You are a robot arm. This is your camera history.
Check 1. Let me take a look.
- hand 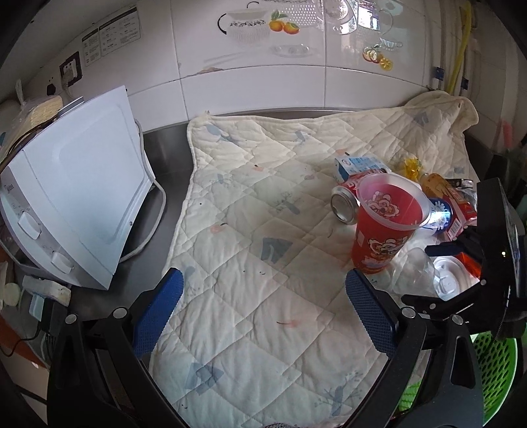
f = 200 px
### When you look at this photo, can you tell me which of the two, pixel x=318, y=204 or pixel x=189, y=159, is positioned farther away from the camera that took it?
pixel x=189, y=159

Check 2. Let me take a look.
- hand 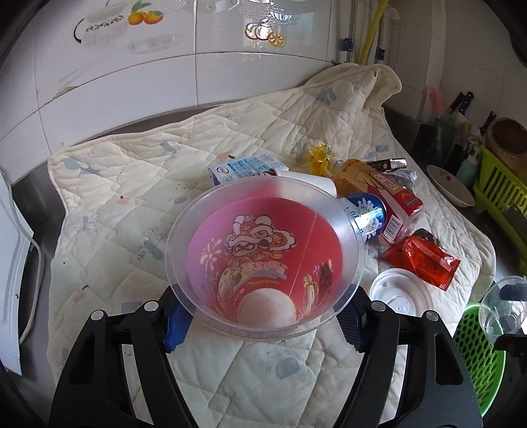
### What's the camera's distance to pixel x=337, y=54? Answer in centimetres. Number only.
39.6

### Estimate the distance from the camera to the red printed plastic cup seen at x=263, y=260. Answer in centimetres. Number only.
15.0

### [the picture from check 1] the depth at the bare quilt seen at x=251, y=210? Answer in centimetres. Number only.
34.4

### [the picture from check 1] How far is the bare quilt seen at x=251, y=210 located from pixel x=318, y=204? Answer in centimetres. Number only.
11.9

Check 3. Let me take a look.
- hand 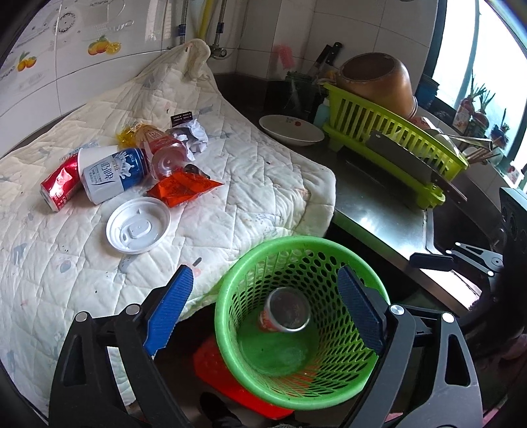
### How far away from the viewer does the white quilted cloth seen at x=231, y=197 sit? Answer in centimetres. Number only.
31.5

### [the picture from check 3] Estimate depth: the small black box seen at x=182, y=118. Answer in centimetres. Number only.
34.4

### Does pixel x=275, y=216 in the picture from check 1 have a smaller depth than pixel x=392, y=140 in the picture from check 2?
Yes.

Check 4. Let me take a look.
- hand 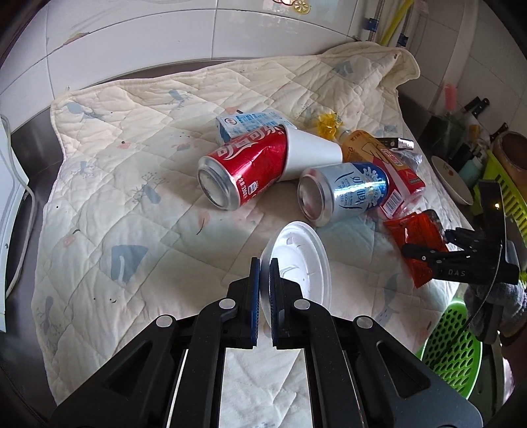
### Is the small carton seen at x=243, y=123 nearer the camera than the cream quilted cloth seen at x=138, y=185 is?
No.

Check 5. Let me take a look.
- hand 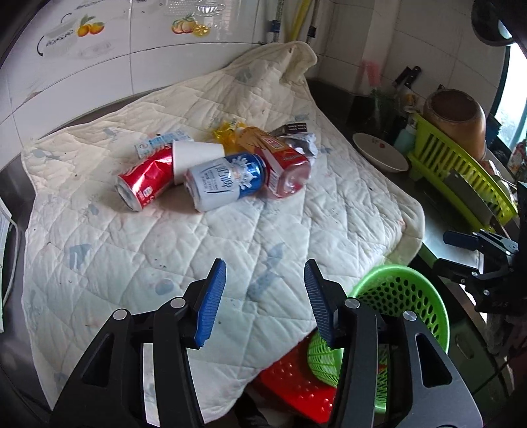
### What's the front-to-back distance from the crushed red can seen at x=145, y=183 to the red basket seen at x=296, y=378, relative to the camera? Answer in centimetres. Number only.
10.9

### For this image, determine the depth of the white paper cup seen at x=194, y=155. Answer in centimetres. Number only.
29.2

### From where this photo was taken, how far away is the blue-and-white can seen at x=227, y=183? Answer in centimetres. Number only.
26.2

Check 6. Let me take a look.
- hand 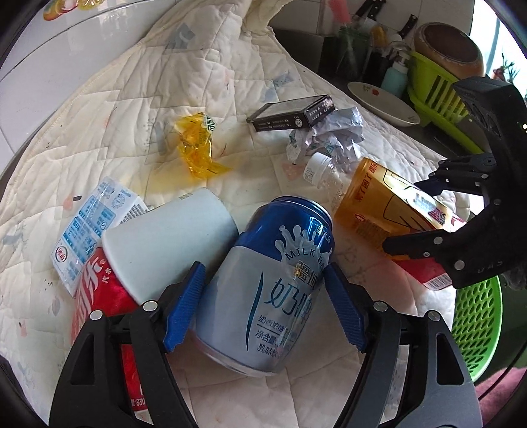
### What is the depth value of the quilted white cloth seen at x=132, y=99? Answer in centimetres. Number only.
19.6

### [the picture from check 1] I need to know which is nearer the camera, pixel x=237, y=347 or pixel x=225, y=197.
pixel x=237, y=347

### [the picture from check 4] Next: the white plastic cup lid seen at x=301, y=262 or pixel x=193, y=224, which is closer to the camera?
white plastic cup lid seen at x=301, y=262

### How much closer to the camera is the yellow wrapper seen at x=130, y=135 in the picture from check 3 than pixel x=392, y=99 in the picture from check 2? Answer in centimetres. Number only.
19.8

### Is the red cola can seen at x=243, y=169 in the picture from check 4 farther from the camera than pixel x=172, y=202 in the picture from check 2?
No.

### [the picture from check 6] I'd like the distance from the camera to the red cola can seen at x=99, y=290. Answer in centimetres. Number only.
7.9

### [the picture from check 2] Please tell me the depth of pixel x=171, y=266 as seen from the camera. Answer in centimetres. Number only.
7.6

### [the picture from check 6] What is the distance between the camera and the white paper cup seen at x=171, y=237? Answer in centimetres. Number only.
11.3

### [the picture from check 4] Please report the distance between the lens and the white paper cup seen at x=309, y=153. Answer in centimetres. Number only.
23.3

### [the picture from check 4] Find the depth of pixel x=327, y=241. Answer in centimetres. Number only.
22.0

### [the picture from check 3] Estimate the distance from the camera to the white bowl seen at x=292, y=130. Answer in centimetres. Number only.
56.4

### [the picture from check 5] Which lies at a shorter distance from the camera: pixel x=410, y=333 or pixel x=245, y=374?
pixel x=410, y=333

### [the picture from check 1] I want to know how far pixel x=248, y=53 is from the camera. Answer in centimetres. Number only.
33.1

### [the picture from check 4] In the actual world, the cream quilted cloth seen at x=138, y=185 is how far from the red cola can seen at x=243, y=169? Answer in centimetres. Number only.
14.9

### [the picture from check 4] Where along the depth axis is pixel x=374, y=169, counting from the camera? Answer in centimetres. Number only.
21.8

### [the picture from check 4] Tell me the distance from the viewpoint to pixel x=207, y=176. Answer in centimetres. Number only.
19.4

